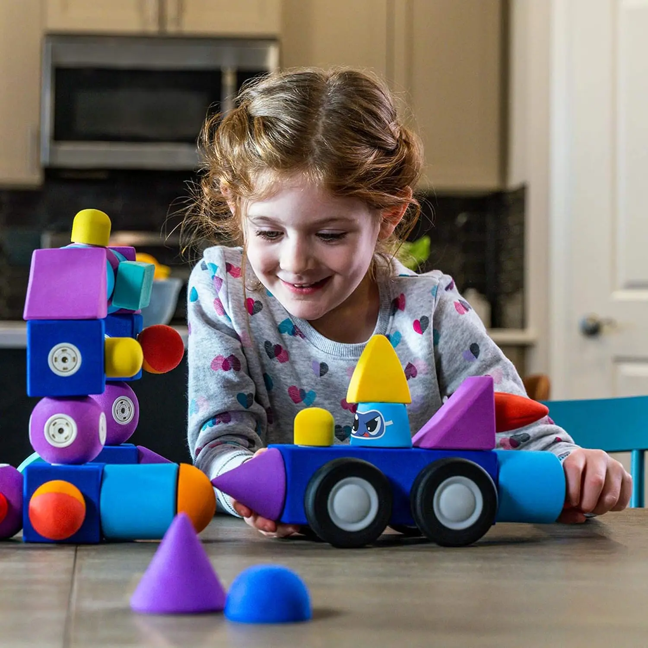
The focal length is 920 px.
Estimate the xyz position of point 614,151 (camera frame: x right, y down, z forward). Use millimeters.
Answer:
(1011, -599, 3217)

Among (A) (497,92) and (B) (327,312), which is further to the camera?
(A) (497,92)

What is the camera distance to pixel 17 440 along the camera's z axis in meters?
1.97

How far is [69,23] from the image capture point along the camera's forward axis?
132 inches

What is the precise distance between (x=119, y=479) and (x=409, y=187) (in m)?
0.60

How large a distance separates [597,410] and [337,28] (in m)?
2.55

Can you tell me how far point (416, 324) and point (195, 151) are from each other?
2.21 metres

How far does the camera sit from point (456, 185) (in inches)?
141

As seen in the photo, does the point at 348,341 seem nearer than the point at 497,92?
Yes

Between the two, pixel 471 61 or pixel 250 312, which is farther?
pixel 471 61

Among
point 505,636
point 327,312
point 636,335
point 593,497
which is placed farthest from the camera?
point 636,335

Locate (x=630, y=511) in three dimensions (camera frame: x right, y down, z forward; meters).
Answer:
(0.32, 0.20, 0.97)

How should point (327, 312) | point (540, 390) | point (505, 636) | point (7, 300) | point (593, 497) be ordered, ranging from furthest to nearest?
point (7, 300), point (540, 390), point (327, 312), point (593, 497), point (505, 636)

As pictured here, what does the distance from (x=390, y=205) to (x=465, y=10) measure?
8.98ft

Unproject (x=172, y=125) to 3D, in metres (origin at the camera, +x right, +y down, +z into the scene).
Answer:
(-0.56, -0.73, 3.38)

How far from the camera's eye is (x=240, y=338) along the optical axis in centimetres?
116

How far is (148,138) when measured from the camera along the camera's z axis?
11.1 feet

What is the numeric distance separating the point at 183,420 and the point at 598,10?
223 centimetres

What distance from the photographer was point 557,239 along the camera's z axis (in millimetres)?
3238

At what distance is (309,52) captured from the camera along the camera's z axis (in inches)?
139

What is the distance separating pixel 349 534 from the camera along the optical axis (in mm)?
719

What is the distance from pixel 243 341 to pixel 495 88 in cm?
272

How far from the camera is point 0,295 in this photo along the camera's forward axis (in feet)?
12.4
